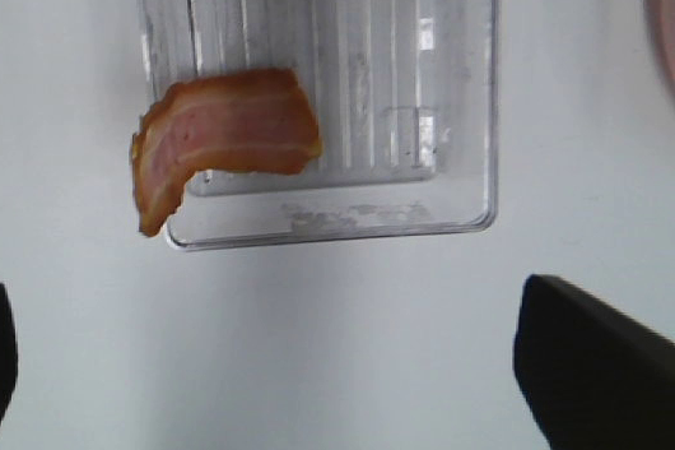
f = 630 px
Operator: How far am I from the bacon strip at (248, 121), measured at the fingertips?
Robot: Around 167 millimetres
